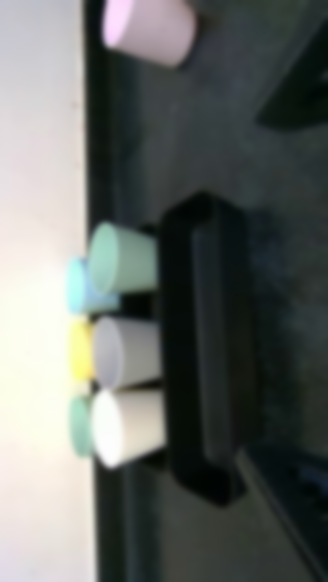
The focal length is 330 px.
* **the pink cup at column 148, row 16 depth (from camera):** 13.4 inches
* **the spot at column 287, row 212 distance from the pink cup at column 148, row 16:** 10.1 inches
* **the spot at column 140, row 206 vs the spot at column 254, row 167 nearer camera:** the spot at column 254, row 167
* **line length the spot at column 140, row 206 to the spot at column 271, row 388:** 11.9 inches
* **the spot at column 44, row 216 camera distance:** 18.5 inches
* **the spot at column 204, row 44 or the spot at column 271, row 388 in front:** the spot at column 271, row 388
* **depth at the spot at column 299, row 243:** 9.9 inches
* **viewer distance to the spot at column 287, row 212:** 10.3 inches
